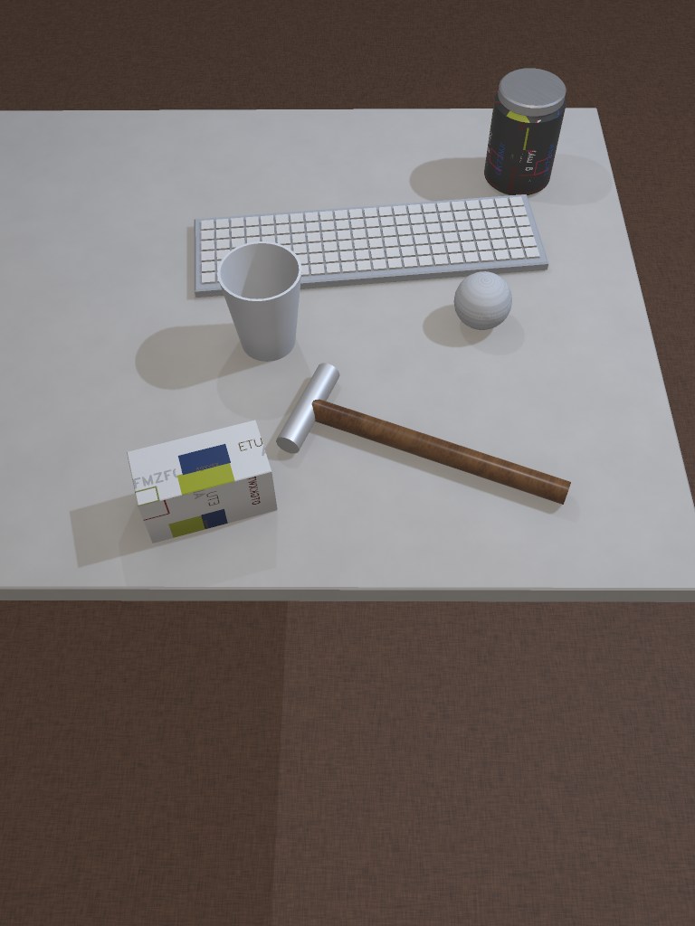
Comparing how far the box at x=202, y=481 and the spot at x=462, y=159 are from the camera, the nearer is the box at x=202, y=481.
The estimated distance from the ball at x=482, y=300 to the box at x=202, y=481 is 38.3 centimeters.
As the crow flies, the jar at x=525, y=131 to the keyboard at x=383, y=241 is 21.8 centimeters.
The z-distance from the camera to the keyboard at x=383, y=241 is 111.2 centimeters.
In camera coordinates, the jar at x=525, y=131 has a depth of 109.0 centimeters.
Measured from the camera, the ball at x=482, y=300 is 99.4 centimeters away.
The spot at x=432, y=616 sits 172.6 centimeters from the camera.
